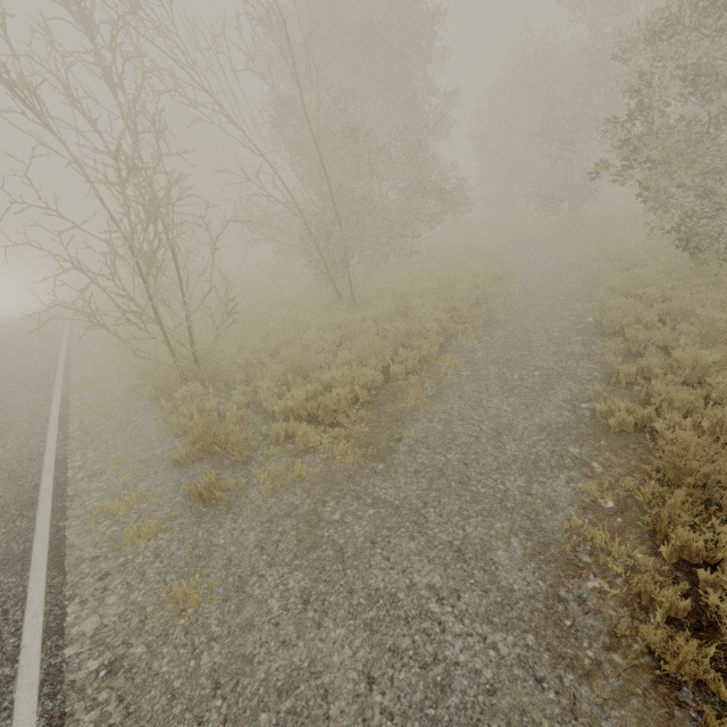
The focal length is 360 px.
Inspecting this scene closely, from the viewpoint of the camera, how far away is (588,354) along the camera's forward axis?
822 centimetres

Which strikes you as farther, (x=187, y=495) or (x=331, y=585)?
(x=187, y=495)

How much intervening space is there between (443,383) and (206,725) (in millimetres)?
6435

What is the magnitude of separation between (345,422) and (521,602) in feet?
14.0

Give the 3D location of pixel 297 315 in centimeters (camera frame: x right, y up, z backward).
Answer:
(-248, 180, -1356)

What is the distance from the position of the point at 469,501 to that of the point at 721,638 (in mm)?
2537

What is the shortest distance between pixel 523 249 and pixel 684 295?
1136 cm

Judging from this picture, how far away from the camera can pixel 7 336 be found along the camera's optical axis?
17594 mm

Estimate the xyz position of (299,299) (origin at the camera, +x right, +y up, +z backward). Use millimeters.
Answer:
(-2819, 2819, -15969)

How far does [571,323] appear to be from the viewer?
9969mm

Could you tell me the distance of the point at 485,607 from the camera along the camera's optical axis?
3654 mm

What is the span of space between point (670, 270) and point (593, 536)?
11.7 metres

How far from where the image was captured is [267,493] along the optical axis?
5.48m

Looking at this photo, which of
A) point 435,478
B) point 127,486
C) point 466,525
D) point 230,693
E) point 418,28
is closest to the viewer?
point 230,693

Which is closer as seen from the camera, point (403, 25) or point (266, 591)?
point (266, 591)

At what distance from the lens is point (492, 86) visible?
27.0 meters

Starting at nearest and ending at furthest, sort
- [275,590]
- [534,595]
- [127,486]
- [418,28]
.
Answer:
[534,595], [275,590], [127,486], [418,28]

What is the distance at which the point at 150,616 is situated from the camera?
13.2 feet

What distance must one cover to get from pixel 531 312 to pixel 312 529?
30.8 feet

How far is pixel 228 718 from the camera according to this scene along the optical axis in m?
3.09

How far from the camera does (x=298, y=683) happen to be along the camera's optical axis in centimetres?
324

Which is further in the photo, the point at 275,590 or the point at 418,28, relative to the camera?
the point at 418,28

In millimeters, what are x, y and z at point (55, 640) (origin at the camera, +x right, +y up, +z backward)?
(-3256, -2920, -3838)
